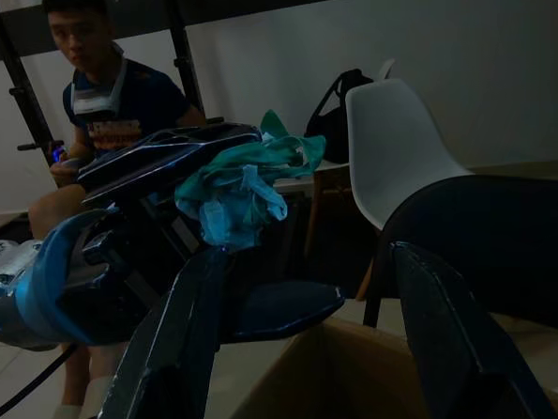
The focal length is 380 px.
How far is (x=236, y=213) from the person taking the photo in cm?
12.3

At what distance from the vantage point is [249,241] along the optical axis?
129 mm

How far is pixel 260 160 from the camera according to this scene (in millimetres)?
119

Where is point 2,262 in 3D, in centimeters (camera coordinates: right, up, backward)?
(-15.5, -3.0, -21.2)

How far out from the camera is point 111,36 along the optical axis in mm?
1163

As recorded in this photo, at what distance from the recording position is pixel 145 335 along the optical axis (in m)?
0.076

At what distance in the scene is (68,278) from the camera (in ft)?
0.531

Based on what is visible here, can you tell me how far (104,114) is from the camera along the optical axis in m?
1.204

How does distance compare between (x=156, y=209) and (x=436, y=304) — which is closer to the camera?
(x=436, y=304)

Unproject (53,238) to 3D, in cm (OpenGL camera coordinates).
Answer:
(-10.2, -1.3, -17.1)

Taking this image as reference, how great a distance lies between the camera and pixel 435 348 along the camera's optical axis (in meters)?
0.083

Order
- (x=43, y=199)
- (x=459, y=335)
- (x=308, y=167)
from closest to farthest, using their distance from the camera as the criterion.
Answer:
(x=459, y=335) → (x=308, y=167) → (x=43, y=199)

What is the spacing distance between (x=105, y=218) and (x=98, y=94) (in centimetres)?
119.0

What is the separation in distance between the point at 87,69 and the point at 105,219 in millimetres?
1213

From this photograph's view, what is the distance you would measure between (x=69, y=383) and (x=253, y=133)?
1.165 m

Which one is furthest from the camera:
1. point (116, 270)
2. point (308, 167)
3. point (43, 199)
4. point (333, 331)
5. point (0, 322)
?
point (43, 199)

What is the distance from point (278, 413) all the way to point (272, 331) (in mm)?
359

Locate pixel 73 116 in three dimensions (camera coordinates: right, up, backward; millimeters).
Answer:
(-678, 308, -1241)

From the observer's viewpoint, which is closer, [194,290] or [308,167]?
[194,290]

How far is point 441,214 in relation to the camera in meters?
0.501

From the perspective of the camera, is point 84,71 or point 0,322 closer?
point 0,322

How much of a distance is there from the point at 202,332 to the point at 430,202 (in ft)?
1.587
